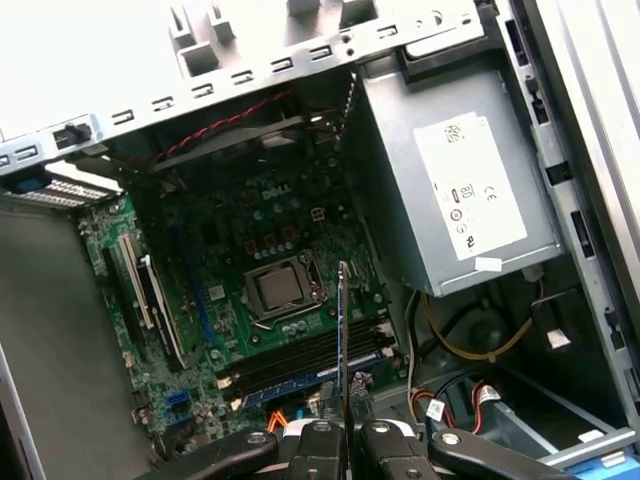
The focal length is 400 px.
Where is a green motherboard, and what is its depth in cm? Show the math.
Location: (241, 257)
Edges: (115, 329), (371, 255)
Apparent size = √((371 − 115)² + (329 − 255)²) = 266 px
Physical size ≈ 24.2 cm
Distance from the camera = focal length × physical size / apparent size = 400 × 24.2 / 266 = 36.4 cm
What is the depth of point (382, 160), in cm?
24.0
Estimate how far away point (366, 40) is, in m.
0.21
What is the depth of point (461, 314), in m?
0.37
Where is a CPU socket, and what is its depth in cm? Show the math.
Location: (285, 287)
Edges: (249, 299), (319, 276)
Apparent size = √((319 − 249)² + (299 − 276)²) = 74 px
Physical size ≈ 6.6 cm
Distance from the camera = focal length × physical size / apparent size = 400 × 6.6 / 74 = 35.7 cm
